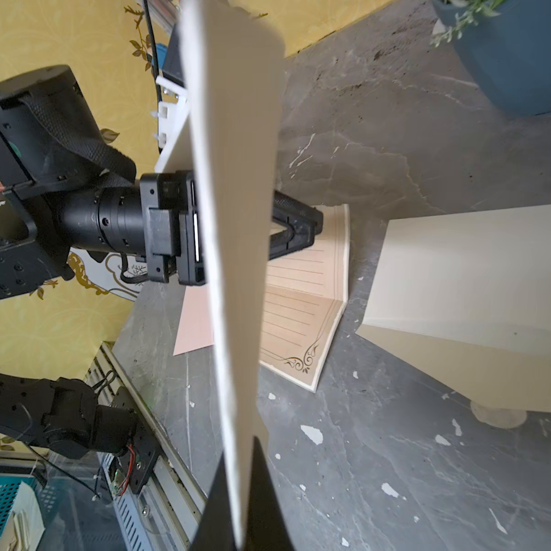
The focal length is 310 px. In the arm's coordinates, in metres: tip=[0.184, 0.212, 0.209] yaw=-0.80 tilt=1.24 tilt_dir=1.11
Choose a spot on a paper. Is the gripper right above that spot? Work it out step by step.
Paper: at (307, 278)
Where the gripper would land: (446, 494)
Offset right in the image ≈ -0.074 m
Offset up in the image ≈ 0.203 m
Image right, in the arm's axes = (cos(yaw), sin(yaw)) = (cos(-0.80), sin(-0.80)) = (0.697, -0.717)
Image up, in the arm's axes = (-sin(yaw), cos(yaw)) = (0.717, 0.697)
Move = offset right * image right + offset up * image up = -0.074 * (0.697, -0.717) + 0.203 * (0.717, 0.697) = (0.094, 0.195) m
New position = tip + move = (0.184, 0.212) + (0.094, 0.195) = (0.278, 0.407) m
Distance to move = sqrt(0.094^2 + 0.195^2) = 0.216 m
Lined up (within 0.02 m)? 0.216 >= 0.02, so no
